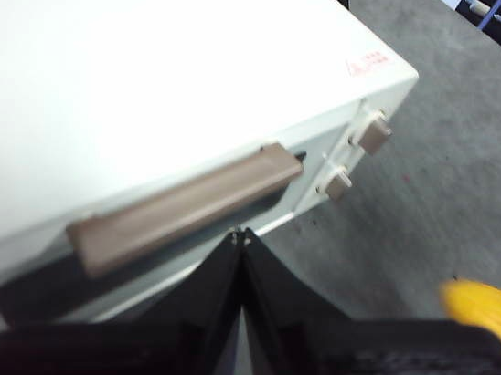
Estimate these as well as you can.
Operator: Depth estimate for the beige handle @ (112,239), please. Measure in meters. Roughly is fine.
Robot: The camera is 0.20 m from the beige handle @ (112,239).
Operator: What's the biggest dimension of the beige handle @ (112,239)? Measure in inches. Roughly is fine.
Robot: I'd say 5 in.
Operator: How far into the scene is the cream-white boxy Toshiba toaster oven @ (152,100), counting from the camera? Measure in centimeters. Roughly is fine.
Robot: Close to 24 cm.
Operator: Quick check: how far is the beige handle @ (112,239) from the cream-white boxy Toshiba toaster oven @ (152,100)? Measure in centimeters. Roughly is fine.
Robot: The distance is about 9 cm.
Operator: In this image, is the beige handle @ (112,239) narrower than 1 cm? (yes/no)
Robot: no
